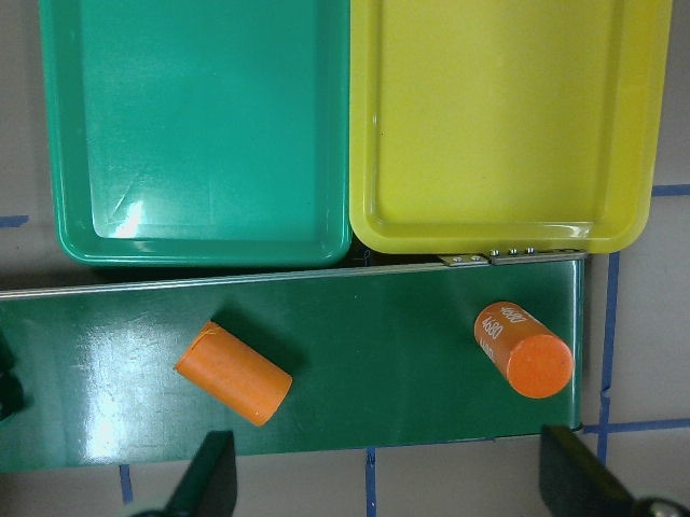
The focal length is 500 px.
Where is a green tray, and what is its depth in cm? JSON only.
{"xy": [197, 113], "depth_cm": 43.6}
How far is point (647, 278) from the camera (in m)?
0.482
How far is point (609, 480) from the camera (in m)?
0.113
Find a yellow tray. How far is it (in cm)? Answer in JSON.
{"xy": [504, 115], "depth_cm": 44.8}
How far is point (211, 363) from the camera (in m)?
0.379
